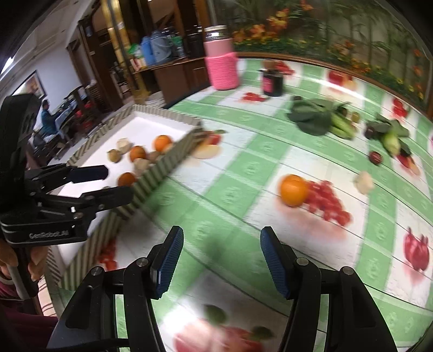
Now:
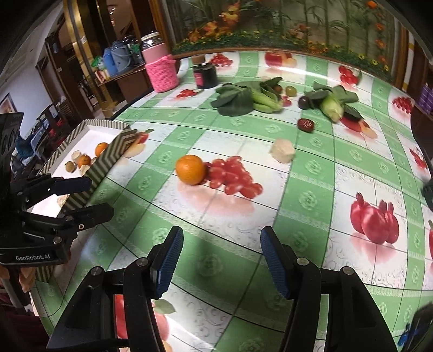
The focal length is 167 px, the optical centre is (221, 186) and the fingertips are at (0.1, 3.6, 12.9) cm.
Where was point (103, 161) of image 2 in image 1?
[169, 159]
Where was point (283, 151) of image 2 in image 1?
[366, 184]
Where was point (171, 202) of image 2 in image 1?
[269, 222]
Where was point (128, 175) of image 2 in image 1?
[204, 180]
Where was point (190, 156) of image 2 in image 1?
[296, 177]
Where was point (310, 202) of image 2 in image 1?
[382, 233]
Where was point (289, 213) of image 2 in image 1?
[369, 242]
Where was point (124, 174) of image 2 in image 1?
[197, 179]
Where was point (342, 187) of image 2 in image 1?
[400, 221]
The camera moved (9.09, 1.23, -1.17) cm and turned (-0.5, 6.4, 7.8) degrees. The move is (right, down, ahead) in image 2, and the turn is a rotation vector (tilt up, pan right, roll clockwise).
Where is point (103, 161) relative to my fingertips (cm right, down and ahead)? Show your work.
Same point in image 1: (169, 159)
Lens distortion: too large to triangulate
Estimated depth ≈ 21.6 cm
Right of the camera ≈ -18.8 cm
Down from the camera ≈ -4.0 cm
Offset = (right, down, depth) - fingertips = (-18.8, -4.0, 21.6) - (0.1, 3.6, 12.9) = (-18.9, -7.6, 8.7) cm
Between the fingers? no
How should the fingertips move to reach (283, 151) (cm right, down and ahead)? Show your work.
Same point in image 1: (366, 184)
Lens distortion: too large to triangulate
Estimated depth ≈ 17.9 cm
Right of the camera ≈ 7.1 cm
Down from the camera ≈ -4.0 cm
Offset = (right, down, depth) - fingertips = (7.1, -4.0, 17.9) - (0.1, 3.6, 12.9) = (7.0, -7.6, 5.0) cm
Between the fingers? no
